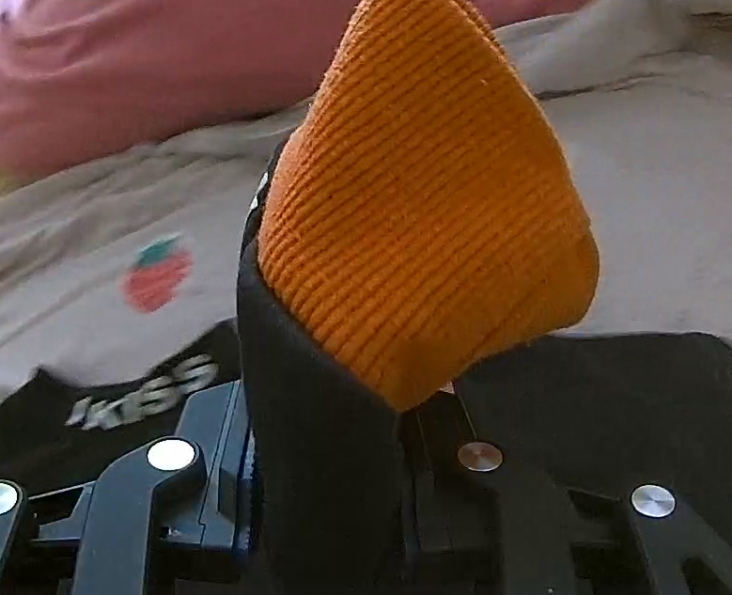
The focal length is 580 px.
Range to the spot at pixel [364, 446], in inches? Around 2.8 in.
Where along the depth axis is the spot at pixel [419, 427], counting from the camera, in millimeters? It's roughly 89 mm from the lens.
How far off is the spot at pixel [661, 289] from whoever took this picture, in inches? Depth: 10.2 in.
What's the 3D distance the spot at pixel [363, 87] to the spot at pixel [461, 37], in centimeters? It's about 1.4 cm.
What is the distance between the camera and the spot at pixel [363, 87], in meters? 0.068 m, roughly.
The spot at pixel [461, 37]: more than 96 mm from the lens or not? No
